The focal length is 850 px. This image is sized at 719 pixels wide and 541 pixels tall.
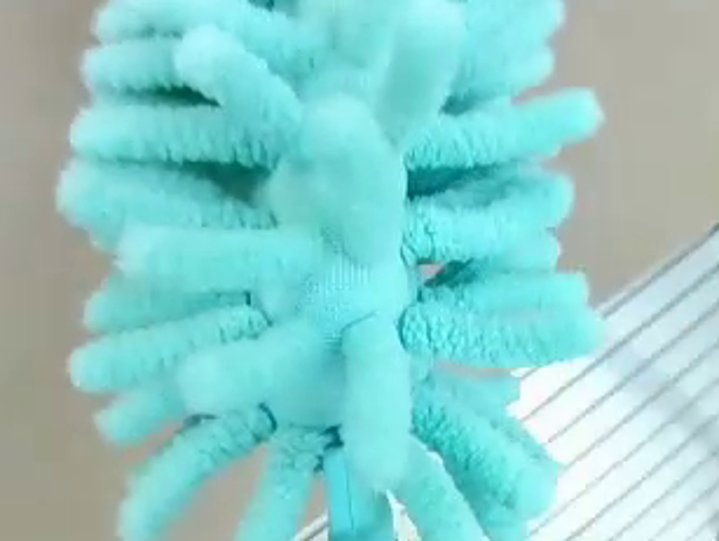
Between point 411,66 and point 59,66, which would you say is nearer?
point 411,66

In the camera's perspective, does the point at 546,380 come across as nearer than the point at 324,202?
No

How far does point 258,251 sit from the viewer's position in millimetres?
99

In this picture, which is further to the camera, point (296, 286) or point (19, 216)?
point (19, 216)

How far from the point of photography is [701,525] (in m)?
0.709

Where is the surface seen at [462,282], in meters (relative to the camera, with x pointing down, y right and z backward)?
(0.001, 0.014, -0.113)

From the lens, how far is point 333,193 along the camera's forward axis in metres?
0.097

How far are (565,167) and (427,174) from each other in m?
0.373

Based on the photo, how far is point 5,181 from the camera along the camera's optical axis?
380 millimetres

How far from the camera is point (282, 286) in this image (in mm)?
99

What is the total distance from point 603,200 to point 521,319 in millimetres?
385

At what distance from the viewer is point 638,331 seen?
2.182 feet

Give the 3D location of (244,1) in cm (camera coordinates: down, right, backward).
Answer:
(-3.3, -1.4, -10.1)

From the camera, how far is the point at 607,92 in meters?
0.471

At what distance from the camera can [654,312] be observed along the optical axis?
668 mm

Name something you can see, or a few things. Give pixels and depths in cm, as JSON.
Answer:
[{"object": "fluffy teal duster", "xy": [326, 179], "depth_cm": 9.7}]

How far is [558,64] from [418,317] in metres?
0.387
